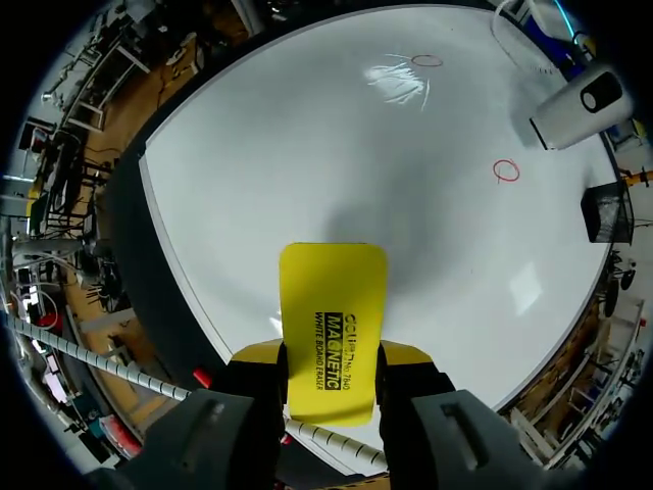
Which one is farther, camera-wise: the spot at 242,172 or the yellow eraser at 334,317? spot at 242,172
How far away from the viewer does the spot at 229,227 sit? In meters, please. 0.185
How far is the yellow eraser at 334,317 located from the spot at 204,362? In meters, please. 0.207
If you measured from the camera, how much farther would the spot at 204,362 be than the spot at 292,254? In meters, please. 0.101
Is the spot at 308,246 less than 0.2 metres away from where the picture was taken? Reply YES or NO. YES
